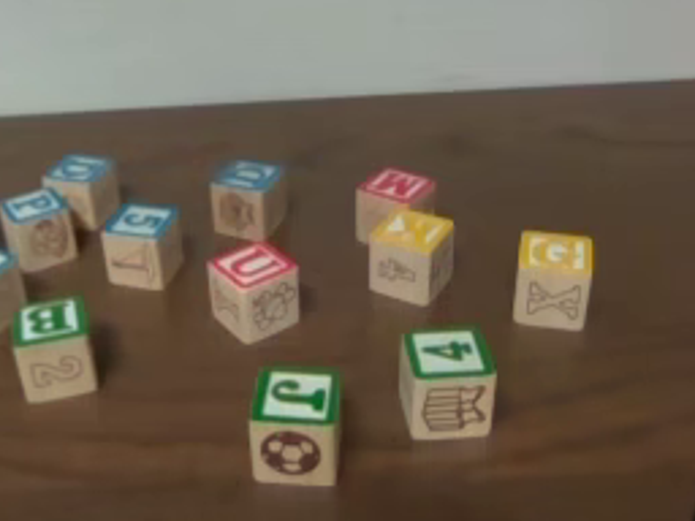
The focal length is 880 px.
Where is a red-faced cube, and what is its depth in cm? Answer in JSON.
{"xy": [256, 307], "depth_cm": 38.8}
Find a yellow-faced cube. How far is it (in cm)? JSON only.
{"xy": [552, 291], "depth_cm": 37.8}
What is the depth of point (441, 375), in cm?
32.3
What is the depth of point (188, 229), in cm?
48.3
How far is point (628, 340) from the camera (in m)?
0.378
